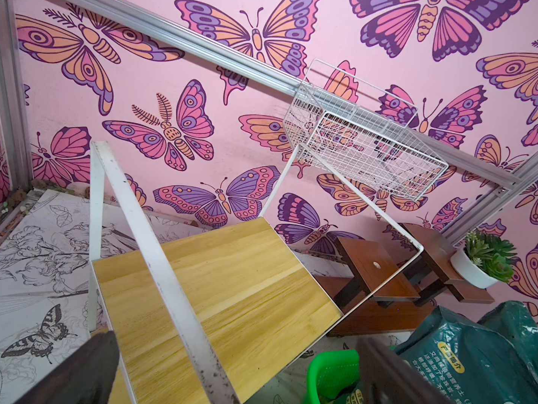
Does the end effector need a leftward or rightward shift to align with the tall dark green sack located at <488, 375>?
Easy: right.
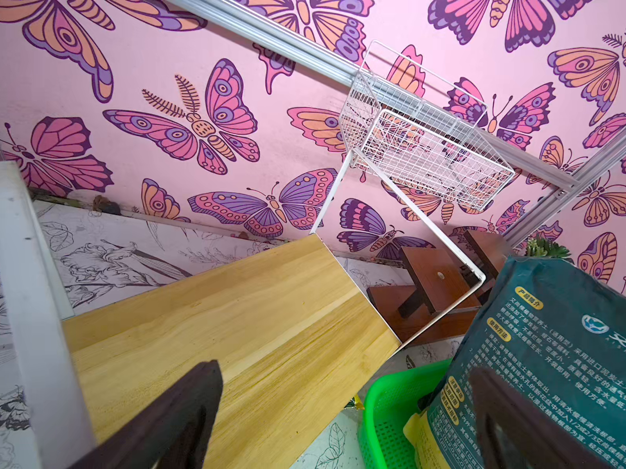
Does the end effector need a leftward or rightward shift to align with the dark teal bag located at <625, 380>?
Easy: right.
